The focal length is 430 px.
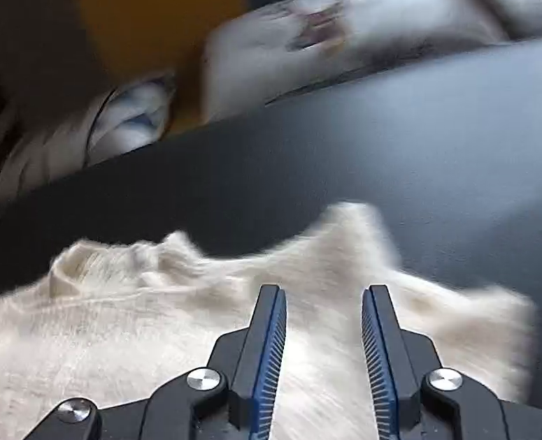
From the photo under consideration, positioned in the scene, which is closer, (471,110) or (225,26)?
(471,110)

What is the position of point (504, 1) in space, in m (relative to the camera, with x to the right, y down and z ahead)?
(0.280, -0.265, 0.418)

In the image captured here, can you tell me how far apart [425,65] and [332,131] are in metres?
0.113

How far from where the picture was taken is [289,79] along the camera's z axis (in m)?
0.657

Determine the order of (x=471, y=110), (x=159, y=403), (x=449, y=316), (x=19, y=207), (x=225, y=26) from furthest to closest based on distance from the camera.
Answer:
(x=225, y=26) → (x=19, y=207) → (x=471, y=110) → (x=449, y=316) → (x=159, y=403)

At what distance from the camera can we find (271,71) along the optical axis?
26.22 inches

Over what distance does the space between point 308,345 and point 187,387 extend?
14.3cm

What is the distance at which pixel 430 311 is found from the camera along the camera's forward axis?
198 millimetres

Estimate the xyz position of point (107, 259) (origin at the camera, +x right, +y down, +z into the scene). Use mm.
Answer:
(-130, 33, 323)

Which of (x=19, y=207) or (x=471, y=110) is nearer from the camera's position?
(x=471, y=110)

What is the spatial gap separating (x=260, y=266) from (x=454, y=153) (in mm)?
152

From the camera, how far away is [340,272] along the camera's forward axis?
8.97 inches

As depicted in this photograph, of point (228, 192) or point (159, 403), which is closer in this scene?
point (159, 403)

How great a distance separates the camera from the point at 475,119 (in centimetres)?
28.7

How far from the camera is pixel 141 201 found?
1.284ft

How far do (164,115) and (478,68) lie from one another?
2.182ft

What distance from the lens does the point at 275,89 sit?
26.25 inches

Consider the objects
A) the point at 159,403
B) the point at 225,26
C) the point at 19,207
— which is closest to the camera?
the point at 159,403

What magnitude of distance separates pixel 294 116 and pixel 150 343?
0.763 ft

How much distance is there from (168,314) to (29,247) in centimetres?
27.4

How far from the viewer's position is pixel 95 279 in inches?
12.17

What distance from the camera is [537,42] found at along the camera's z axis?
31.4 centimetres

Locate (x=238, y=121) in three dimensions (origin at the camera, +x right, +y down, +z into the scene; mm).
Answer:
(-33, -96, 415)
